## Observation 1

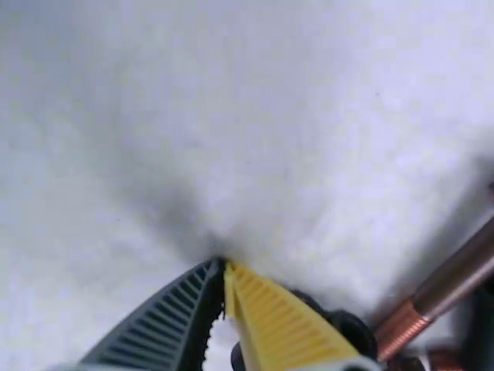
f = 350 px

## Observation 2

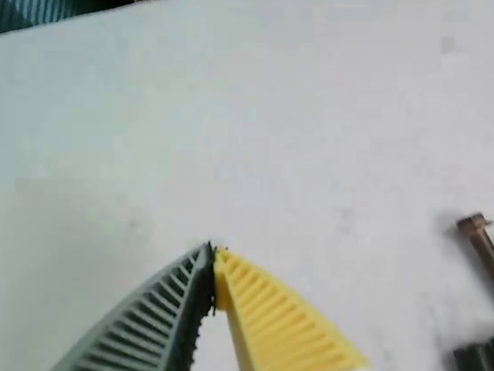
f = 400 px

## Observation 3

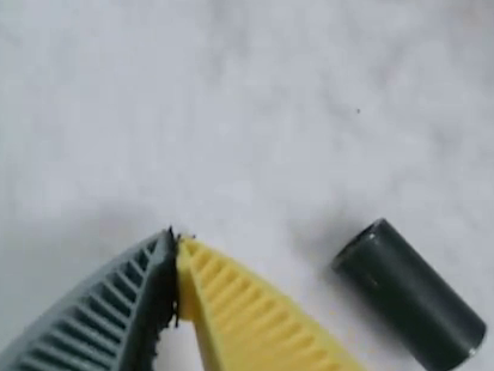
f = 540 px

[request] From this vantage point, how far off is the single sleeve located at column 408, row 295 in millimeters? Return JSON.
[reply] {"value_mm": 126}
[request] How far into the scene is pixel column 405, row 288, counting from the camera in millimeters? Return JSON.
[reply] {"value_mm": 127}
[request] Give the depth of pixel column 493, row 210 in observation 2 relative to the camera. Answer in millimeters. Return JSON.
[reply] {"value_mm": 241}
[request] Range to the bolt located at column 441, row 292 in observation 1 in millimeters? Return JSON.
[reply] {"value_mm": 104}
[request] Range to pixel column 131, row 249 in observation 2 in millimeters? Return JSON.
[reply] {"value_mm": 275}
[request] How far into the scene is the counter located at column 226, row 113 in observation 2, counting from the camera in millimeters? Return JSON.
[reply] {"value_mm": 302}
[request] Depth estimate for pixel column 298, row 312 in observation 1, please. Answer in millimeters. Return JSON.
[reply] {"value_mm": 95}
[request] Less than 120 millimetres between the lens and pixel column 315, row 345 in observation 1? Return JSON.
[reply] {"value": true}
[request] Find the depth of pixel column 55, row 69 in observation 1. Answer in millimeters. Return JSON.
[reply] {"value_mm": 96}
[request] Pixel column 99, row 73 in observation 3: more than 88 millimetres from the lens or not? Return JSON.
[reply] {"value": true}
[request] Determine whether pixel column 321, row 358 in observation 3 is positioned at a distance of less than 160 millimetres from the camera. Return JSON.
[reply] {"value": true}
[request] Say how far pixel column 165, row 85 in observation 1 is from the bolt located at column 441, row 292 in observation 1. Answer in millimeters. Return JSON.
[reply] {"value_mm": 98}
